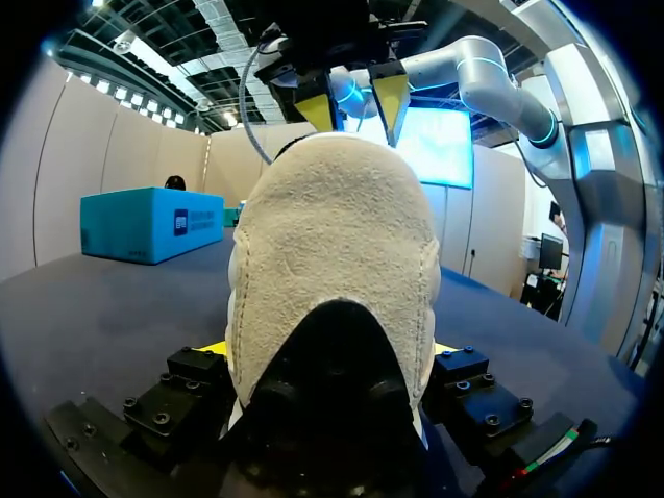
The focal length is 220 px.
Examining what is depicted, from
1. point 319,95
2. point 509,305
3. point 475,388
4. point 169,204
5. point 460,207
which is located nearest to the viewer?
point 475,388

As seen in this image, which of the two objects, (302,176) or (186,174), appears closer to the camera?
(302,176)

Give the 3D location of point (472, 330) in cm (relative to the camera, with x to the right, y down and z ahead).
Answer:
(15.2, 8.7, 19.1)

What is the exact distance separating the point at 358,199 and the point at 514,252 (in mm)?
3014

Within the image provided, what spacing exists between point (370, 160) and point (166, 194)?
423 millimetres

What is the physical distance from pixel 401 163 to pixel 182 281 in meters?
0.307

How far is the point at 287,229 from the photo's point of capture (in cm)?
6.2

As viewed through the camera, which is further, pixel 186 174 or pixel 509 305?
pixel 186 174

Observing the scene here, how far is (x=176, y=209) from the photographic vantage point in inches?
14.49

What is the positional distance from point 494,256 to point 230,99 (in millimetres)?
6054

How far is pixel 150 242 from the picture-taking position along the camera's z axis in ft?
0.962

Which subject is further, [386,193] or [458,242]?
[458,242]

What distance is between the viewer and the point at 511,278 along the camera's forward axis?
210.5cm

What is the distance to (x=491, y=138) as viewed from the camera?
276.0 centimetres

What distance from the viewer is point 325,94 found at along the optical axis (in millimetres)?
120

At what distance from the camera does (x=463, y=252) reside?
6.997 ft

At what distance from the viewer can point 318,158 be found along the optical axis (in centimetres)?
6.3

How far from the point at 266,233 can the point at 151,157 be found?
2625mm

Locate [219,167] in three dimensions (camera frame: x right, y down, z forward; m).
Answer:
(-1.378, -1.015, 2.328)

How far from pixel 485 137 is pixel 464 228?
7.472 ft

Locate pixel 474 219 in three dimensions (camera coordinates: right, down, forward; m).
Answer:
(1.584, -0.338, 2.065)

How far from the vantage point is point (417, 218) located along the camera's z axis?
67 millimetres

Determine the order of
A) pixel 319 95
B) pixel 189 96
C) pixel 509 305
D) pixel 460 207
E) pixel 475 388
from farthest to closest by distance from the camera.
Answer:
1. pixel 189 96
2. pixel 460 207
3. pixel 509 305
4. pixel 319 95
5. pixel 475 388
